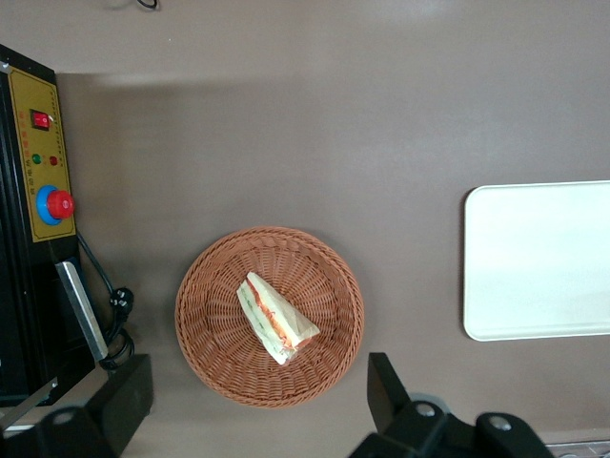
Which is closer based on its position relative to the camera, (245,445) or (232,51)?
(232,51)

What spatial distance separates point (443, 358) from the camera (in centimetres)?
64.8

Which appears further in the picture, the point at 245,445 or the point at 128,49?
the point at 245,445

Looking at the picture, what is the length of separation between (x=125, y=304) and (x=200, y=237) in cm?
16.3

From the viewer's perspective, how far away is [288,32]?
0.581 metres

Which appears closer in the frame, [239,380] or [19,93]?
[19,93]

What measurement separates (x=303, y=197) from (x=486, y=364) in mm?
437

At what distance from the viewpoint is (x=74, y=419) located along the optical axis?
100 millimetres

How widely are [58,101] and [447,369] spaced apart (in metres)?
0.787

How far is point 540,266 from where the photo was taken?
628 mm

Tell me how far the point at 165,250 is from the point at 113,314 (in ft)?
0.439

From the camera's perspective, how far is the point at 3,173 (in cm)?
45.5

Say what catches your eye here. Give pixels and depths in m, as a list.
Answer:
- sandwich [274,320]: 0.529 m
- basket [214,358]: 0.611 m

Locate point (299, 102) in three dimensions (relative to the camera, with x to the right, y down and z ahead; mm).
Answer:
(-13, -211, 592)

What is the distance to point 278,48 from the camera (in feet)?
1.913

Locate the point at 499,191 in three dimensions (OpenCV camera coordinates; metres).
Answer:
(0.320, -0.071, 0.612)

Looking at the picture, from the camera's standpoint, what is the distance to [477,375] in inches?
25.69

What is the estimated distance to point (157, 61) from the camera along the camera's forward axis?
58.2 centimetres
